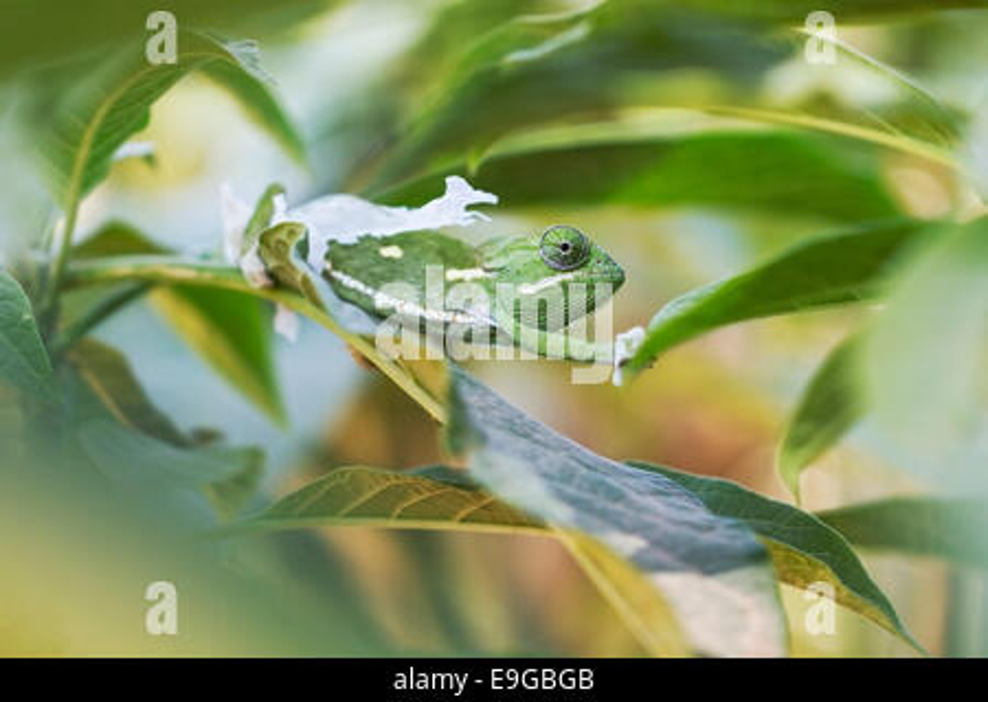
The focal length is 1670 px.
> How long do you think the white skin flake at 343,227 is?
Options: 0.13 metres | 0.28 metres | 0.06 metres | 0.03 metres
0.06 metres
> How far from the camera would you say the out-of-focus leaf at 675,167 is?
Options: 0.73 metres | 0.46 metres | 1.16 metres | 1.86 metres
0.46 metres
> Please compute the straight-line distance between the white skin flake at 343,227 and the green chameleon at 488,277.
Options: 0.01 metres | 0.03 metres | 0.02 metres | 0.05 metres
0.03 metres
